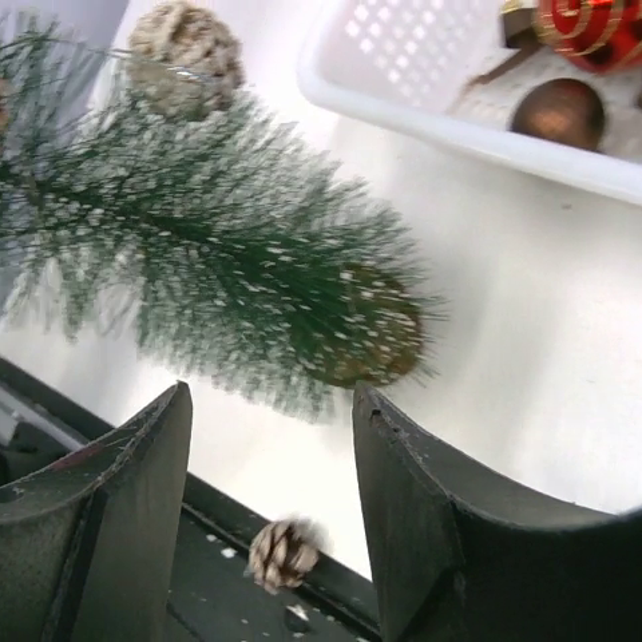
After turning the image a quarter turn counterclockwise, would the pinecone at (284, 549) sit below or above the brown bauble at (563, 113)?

below

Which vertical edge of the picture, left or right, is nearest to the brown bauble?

right

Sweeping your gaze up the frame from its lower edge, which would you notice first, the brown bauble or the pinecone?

the pinecone

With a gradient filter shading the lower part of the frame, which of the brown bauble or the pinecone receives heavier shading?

the pinecone

